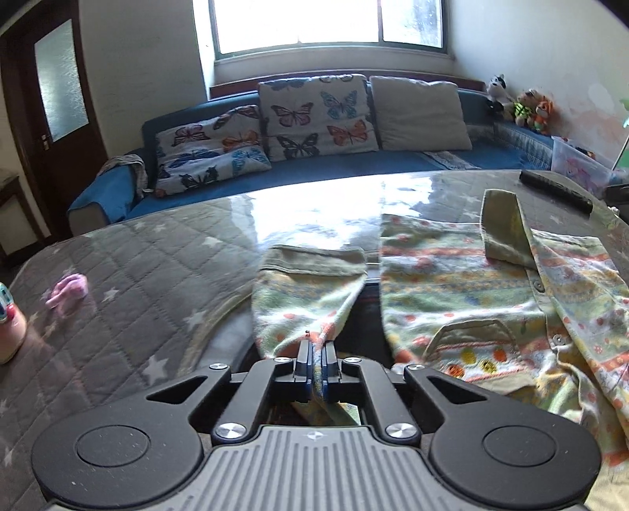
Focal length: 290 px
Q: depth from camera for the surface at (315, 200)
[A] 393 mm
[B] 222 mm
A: A
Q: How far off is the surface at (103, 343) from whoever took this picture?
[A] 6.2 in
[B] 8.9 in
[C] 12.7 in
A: B
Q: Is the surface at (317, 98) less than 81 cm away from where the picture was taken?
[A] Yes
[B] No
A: B
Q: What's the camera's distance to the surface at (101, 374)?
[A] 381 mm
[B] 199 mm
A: B
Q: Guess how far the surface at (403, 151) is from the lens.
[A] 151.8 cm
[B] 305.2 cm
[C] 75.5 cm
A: A
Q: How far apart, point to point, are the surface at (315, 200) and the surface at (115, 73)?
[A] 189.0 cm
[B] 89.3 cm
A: A
